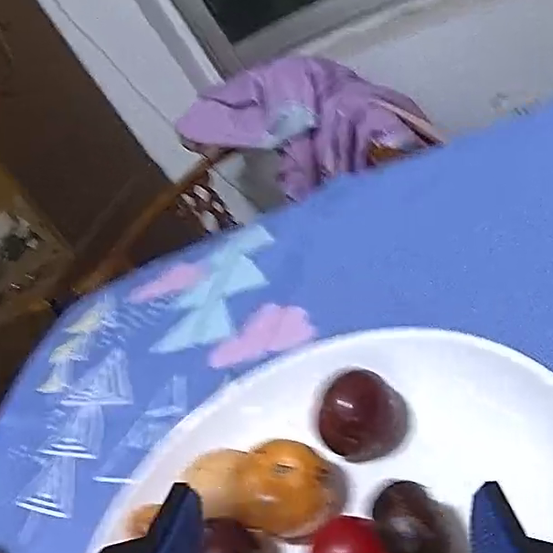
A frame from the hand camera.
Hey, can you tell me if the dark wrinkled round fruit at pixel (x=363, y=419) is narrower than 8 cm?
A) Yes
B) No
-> A)
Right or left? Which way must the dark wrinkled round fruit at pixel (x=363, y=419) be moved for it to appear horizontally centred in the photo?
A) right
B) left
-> B)
